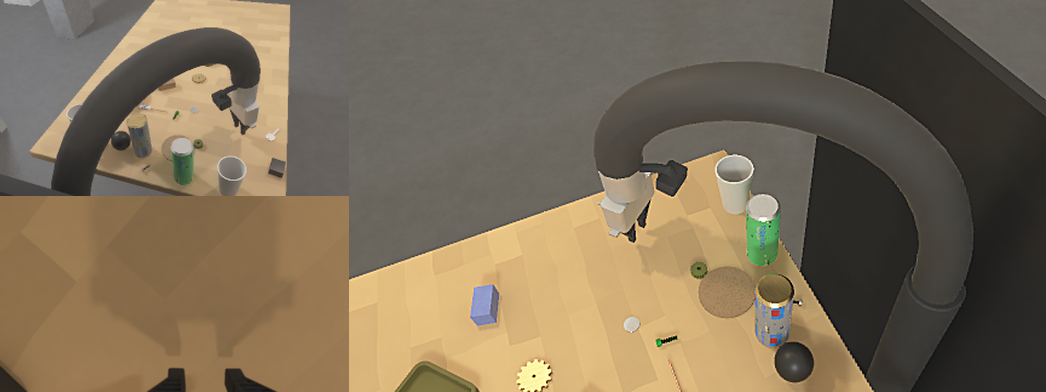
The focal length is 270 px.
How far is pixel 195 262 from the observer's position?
0.172 m

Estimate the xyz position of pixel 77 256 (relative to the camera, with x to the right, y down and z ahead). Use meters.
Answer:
(-0.061, -0.023, 0.173)

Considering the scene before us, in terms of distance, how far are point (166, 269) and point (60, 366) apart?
3.87 inches

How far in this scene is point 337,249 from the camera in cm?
16.8

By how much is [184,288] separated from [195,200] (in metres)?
0.054

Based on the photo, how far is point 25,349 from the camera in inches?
7.30

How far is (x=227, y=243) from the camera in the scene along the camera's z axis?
0.169m

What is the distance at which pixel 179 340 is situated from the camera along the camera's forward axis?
0.596 feet

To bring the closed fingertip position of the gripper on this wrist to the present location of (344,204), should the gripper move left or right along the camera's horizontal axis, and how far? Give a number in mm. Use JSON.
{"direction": "right", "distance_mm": 83}

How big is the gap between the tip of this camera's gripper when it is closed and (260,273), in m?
0.072

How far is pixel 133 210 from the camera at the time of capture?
0.547ft

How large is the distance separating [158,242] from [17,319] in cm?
10.6

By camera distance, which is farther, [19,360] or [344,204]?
[19,360]

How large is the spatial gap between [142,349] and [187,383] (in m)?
0.039

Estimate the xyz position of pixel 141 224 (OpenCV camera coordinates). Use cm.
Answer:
(-2.1, -4.3, 16.8)

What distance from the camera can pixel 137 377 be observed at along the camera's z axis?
0.614 ft

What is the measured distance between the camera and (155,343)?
0.598 feet

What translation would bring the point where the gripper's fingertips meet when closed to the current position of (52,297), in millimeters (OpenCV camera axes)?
(-97, -48, 14)

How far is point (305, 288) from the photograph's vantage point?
0.173m

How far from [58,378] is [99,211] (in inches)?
4.58

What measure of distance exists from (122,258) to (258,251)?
85mm

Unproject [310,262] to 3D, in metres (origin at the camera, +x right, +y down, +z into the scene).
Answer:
(0.084, -0.020, 0.170)
